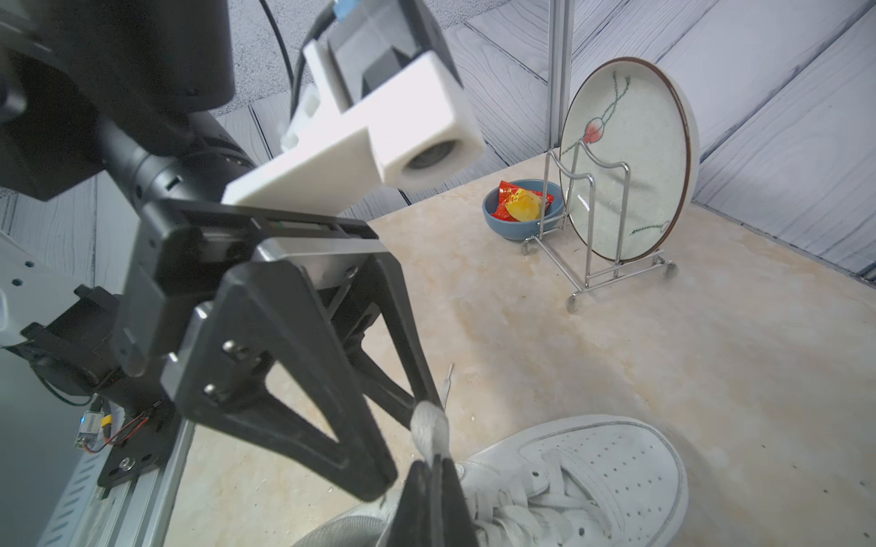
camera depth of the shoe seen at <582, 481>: 0.184 m
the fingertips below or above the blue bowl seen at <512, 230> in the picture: below
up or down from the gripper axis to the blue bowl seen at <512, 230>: down
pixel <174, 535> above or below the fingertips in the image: below
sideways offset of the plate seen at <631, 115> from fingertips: 0.176 m to the right
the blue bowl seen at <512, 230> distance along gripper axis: 0.348 m
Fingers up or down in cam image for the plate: up
